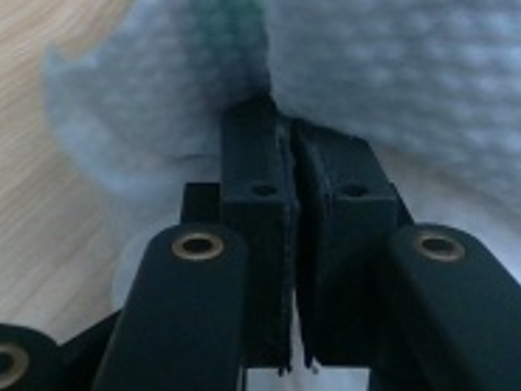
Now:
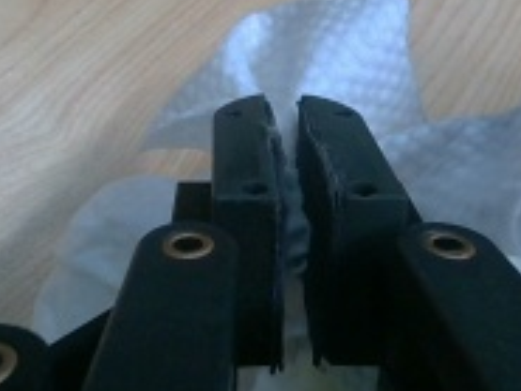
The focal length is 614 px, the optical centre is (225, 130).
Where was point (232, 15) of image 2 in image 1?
out of view
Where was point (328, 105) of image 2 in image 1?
moved
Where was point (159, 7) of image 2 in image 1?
out of view
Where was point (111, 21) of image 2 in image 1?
out of view
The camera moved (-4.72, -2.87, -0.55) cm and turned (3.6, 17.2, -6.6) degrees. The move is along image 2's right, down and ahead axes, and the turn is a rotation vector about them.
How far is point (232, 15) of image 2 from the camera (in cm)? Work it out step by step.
Match in image 1: out of view, so can't triangulate
Depth by eye ≈ 24.7 cm
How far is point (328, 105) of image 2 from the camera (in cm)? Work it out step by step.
Match in image 1: it moved, so can't triangulate
Depth by eye ≈ 10.3 cm
